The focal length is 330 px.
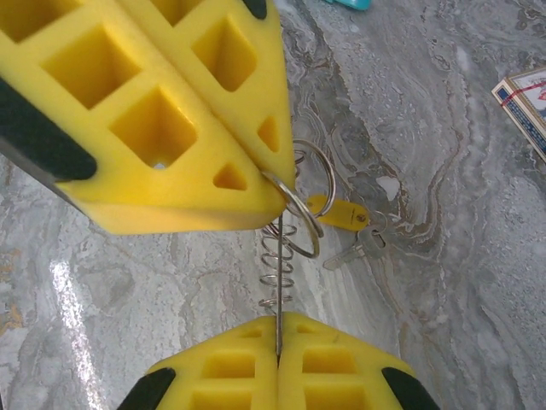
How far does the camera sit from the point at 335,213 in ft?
0.827

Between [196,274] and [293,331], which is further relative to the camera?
[196,274]

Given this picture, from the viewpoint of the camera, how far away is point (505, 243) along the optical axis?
259 mm

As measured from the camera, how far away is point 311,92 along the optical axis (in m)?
0.300

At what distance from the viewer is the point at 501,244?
0.846 ft

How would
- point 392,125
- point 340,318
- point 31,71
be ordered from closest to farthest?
1. point 31,71
2. point 340,318
3. point 392,125

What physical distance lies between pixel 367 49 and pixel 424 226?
0.186m

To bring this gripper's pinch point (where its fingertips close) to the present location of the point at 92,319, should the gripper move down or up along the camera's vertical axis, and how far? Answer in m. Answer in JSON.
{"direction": "down", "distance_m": 0.037}

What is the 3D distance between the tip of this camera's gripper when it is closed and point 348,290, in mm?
151

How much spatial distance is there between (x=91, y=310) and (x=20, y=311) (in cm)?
4.3

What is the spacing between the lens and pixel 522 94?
0.299 meters

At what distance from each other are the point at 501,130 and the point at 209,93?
0.335 meters

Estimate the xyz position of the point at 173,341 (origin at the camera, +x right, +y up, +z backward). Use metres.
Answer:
(-0.064, -0.086, -0.210)

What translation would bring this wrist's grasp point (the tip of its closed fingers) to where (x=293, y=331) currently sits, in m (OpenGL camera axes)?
(0.004, 0.005, 0.012)

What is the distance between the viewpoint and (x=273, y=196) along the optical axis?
6.5cm

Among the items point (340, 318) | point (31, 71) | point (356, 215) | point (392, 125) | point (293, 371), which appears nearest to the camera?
point (31, 71)

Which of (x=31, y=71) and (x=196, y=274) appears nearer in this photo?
(x=31, y=71)

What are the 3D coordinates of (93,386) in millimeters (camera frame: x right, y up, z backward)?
(-107, -108, -196)

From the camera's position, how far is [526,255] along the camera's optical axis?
0.256 metres

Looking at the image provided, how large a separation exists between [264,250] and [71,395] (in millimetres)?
145

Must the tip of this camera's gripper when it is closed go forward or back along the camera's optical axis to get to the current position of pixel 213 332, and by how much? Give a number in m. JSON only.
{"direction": "forward", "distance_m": 0.121}

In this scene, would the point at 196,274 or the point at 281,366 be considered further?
the point at 196,274

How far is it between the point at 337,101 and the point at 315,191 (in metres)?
0.095

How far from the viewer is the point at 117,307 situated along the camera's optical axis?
214mm

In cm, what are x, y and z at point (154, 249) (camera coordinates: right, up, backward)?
(-8.3, -3.1, -23.1)

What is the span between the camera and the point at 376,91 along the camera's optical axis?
0.308 metres

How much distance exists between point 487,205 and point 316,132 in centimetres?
15.2
